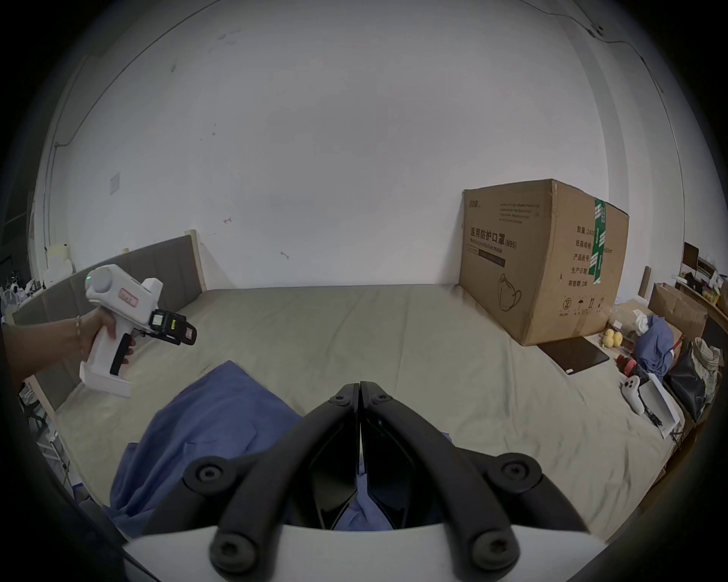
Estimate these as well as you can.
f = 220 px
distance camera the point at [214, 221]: 994 mm, roughly.
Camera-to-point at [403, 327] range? 686 mm.
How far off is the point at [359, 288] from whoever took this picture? It's 1038 mm away.
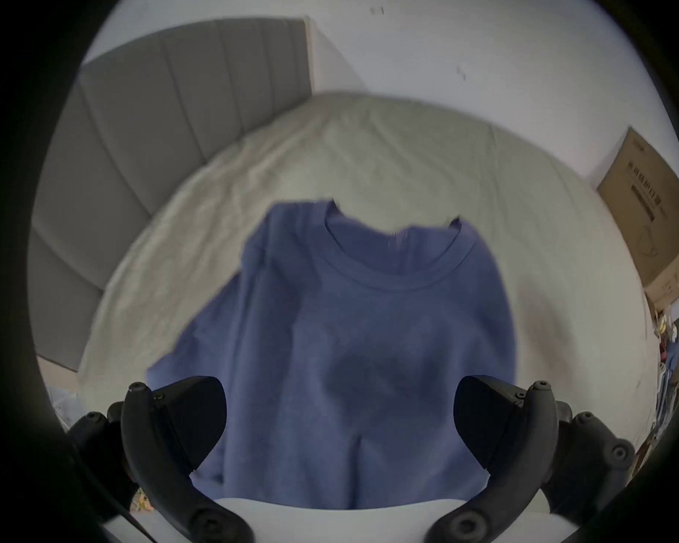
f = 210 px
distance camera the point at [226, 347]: 164 mm, roughly.
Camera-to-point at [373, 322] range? 156 mm.
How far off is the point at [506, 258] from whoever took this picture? It's 208 mm away.
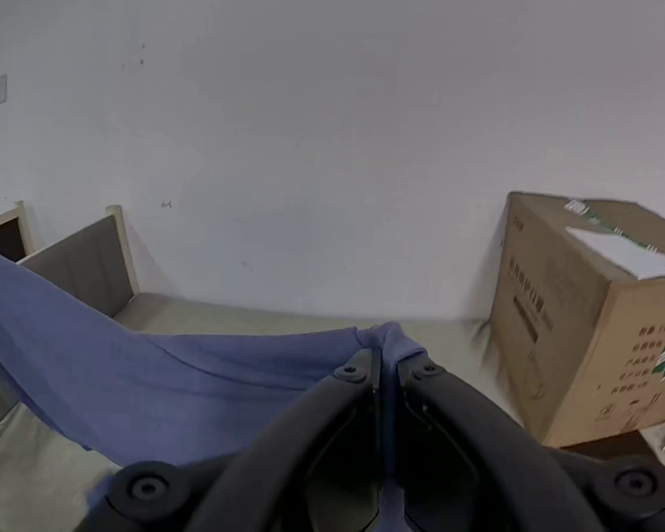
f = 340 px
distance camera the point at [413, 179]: 989 mm, roughly.
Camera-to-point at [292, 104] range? 952 mm.
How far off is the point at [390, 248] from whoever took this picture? It's 1104 mm away.
